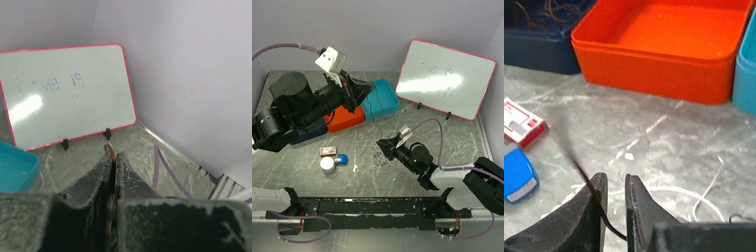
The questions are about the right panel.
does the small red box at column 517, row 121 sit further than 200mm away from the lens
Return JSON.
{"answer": true}
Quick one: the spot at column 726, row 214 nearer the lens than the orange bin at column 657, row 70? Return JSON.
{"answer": true}
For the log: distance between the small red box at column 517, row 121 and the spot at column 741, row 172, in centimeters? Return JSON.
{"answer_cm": 23.8}
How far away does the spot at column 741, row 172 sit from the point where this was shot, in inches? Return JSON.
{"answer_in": 11.2}
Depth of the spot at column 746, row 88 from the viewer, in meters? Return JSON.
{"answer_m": 0.308}
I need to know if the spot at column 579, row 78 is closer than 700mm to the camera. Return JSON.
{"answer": true}
